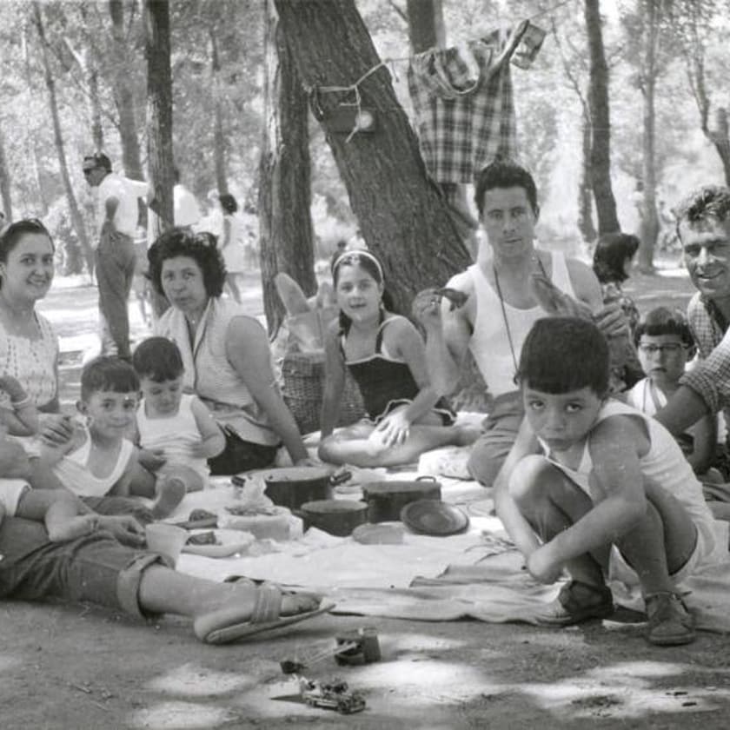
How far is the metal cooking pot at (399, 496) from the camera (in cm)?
518.0
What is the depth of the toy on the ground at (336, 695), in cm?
315.2
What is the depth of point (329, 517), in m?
5.016
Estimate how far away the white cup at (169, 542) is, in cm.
435.9
